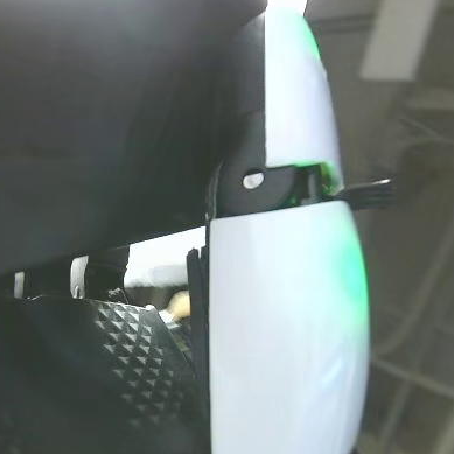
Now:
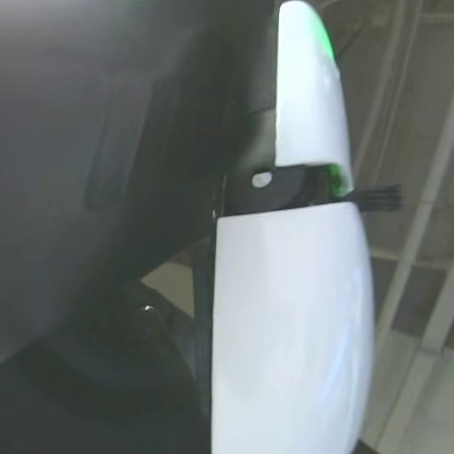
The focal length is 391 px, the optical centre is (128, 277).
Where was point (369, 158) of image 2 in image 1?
[436, 288]
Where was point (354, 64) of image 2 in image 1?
[429, 197]
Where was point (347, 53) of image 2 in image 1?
[423, 186]
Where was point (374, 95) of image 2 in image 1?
[447, 228]
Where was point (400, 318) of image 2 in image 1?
out of view
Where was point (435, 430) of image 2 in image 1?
out of view
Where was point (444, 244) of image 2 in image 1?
out of view
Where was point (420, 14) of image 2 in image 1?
out of view
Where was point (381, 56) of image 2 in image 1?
out of view
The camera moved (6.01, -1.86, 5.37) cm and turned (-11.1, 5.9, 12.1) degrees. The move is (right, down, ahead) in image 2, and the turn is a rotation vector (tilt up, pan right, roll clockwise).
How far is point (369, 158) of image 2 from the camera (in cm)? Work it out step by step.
Same point in image 1: (436, 288)
Lens distortion: too large to triangulate
Estimated depth ~ 210.3 cm
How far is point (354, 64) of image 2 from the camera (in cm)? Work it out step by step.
Same point in image 1: (429, 197)
Lens distortion: too large to triangulate
Estimated depth ~ 190.6 cm
